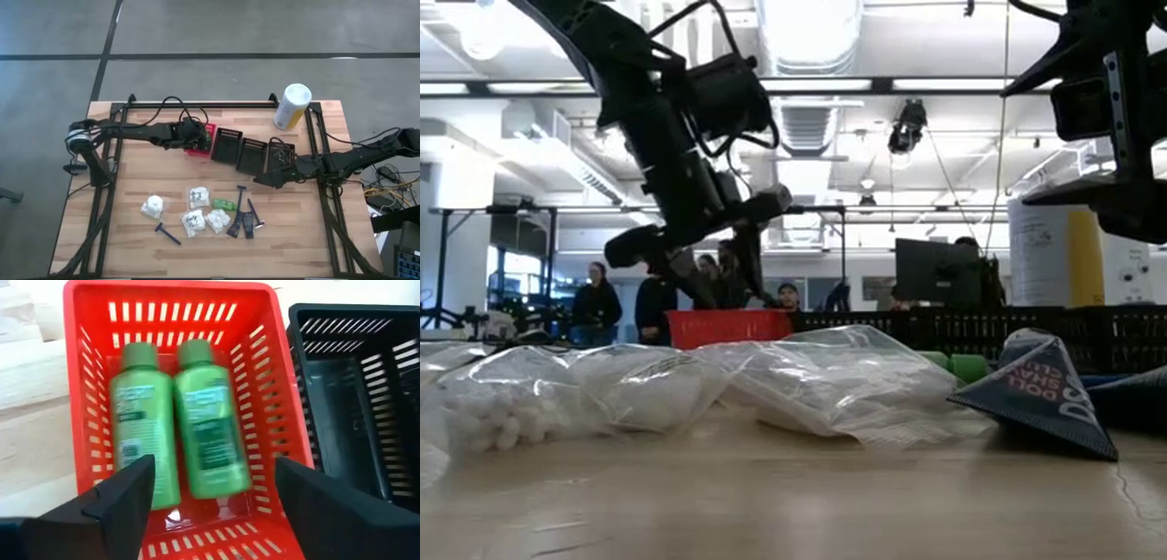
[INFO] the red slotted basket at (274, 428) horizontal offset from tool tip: right by 38 millimeters
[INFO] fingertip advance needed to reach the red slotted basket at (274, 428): 42 millimeters
